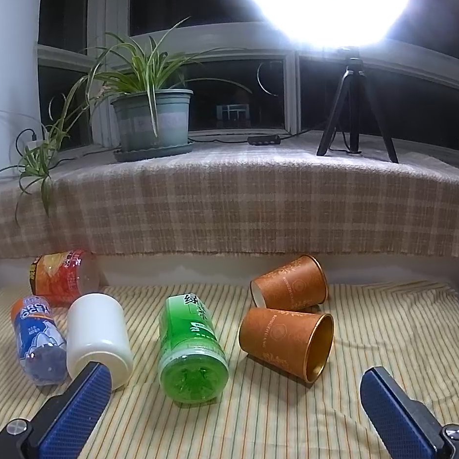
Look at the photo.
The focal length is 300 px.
**Question:** For the striped tablecloth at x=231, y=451 and the white cup at x=97, y=334, whose distance to the camera is larger?
**Answer:** The white cup.

**Question:** Any idea how wide the green cup at x=190, y=348 is in meters?
**Answer:** Around 0.057 meters across.

**Question:** Which is nearest the camera out of the green cup at x=190, y=348 and the red-labelled cup at x=64, y=275?
**Answer:** The green cup.

**Question:** Say the depth of the blue-labelled cup at x=37, y=338. Use meters.
**Answer:** The depth is 0.272 meters.

